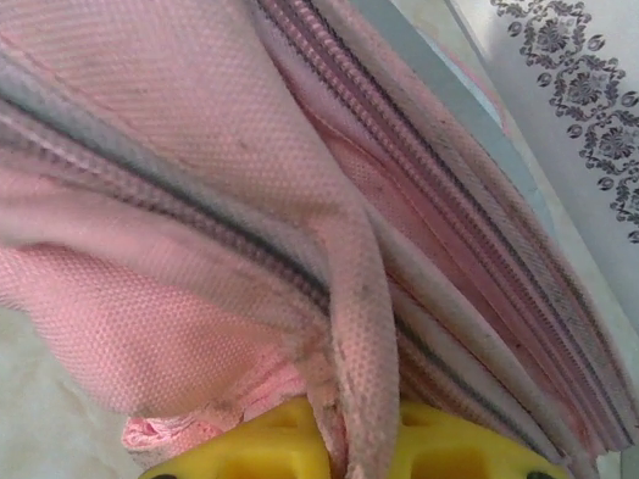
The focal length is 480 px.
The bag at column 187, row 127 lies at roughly 7.4 cm from the camera.
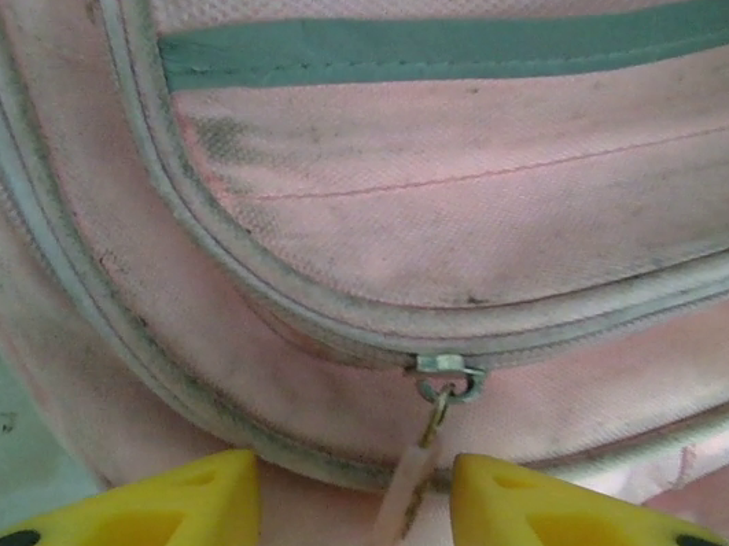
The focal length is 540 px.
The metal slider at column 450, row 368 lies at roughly 8.7 cm from the camera.
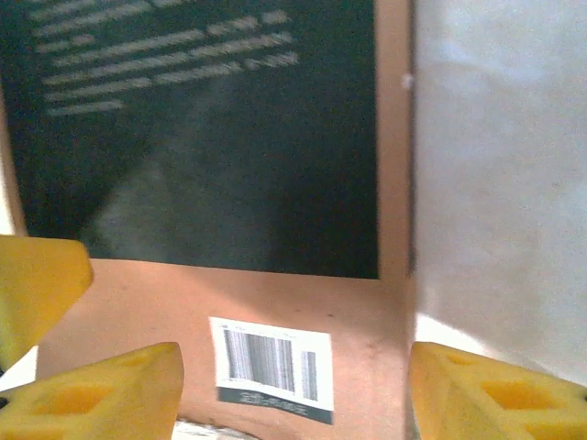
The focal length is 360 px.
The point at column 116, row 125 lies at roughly 11.8 cm from the camera.
